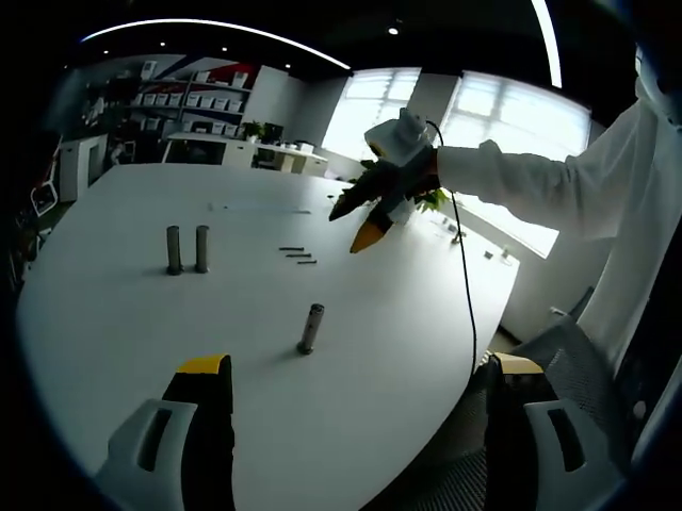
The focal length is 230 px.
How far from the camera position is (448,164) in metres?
0.269

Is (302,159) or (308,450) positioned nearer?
(308,450)

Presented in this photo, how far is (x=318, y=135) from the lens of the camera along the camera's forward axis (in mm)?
4087

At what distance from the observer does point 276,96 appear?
13.371 ft

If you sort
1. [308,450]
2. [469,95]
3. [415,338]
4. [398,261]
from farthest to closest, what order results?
[469,95] > [398,261] > [415,338] > [308,450]

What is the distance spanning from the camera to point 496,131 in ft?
6.203

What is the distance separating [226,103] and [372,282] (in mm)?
5437

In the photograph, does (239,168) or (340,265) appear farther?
(239,168)

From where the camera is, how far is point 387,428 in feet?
0.572

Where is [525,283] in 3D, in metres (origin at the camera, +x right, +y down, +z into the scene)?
(1.747, 0.244, 1.818)

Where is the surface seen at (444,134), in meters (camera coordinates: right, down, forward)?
(1.123, -1.568, 2.351)

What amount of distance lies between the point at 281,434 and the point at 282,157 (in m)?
4.101

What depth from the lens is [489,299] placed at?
0.553m

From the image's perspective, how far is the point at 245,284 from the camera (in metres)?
0.287

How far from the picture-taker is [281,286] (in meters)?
0.314

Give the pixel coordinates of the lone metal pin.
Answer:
[310,329]

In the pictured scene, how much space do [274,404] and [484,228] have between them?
2.487 metres

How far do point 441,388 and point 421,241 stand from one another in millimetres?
640
